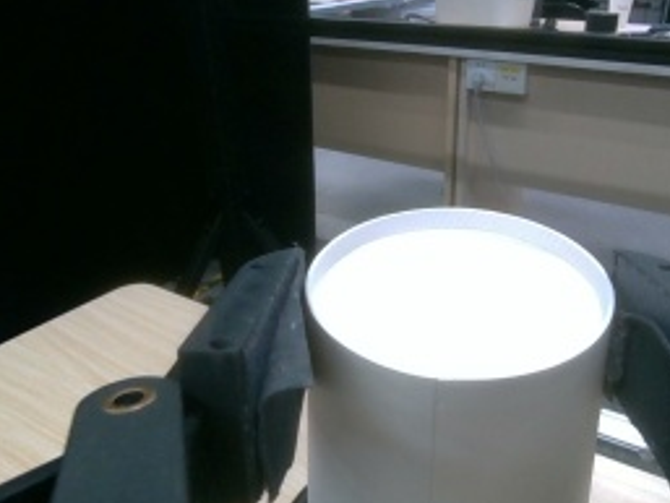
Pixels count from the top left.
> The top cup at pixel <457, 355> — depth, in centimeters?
about 7.9 centimeters
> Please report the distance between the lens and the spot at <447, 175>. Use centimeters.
about 162.8 centimeters
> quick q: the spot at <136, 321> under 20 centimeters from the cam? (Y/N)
N
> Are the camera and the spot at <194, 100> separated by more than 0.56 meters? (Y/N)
Y
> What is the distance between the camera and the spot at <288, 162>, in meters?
about 1.366 meters
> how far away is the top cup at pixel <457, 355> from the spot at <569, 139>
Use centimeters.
about 146.2 centimeters
